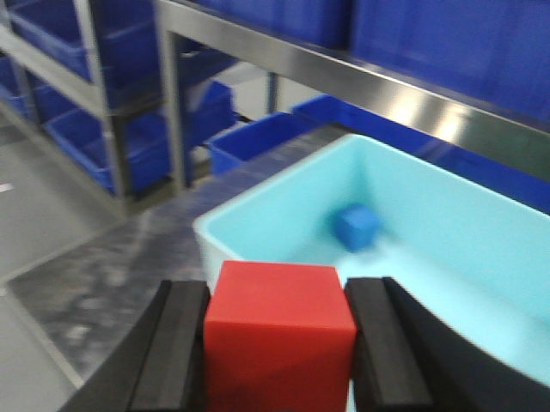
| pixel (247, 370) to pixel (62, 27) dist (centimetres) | 169.5 |
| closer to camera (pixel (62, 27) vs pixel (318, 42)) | pixel (318, 42) |
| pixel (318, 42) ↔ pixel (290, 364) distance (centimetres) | 72.5 |
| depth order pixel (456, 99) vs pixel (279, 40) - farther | pixel (279, 40) |
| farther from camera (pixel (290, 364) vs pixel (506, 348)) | pixel (506, 348) |
